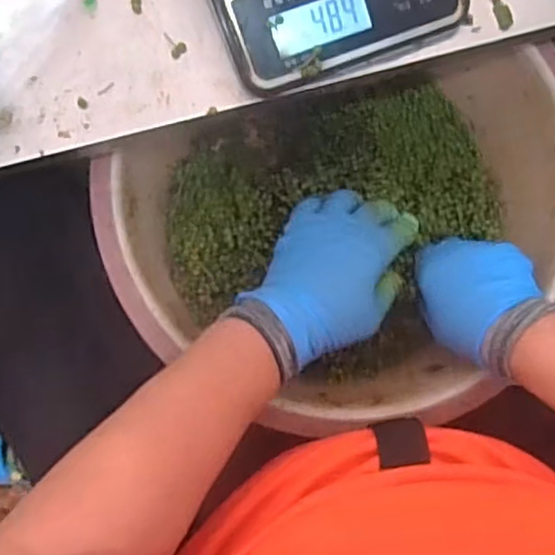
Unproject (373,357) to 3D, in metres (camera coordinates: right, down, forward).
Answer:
(0.079, 0.063, 0.553)

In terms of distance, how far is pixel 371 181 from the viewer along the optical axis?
1.869 feet

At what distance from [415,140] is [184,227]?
0.232 meters

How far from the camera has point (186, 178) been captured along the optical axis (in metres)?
0.592

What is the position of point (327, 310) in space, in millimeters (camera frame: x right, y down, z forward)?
(33, 21, 450)

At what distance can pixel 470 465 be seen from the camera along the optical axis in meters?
0.415

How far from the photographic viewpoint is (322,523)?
0.349m

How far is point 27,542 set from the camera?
0.333 m

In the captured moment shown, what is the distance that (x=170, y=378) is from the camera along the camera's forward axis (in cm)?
41.9

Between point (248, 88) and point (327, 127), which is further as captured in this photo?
point (327, 127)

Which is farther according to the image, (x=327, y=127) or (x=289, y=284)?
(x=327, y=127)

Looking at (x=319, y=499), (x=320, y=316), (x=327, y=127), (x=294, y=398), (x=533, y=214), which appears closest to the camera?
(x=319, y=499)

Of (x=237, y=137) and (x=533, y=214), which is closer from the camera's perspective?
(x=533, y=214)

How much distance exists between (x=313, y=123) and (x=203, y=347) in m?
0.266

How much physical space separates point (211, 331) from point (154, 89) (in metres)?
0.155

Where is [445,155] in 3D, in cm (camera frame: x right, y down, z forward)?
(15.8, -11.6, 62.1)

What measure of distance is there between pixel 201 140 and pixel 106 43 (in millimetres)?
220

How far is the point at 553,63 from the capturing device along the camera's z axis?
1.630 feet

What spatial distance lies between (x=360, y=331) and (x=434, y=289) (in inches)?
2.75

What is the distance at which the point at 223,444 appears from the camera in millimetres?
411

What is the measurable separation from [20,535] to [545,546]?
238 millimetres

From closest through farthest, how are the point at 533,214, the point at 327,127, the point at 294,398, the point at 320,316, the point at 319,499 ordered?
the point at 319,499 < the point at 320,316 < the point at 294,398 < the point at 533,214 < the point at 327,127

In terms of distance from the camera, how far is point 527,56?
0.505 metres
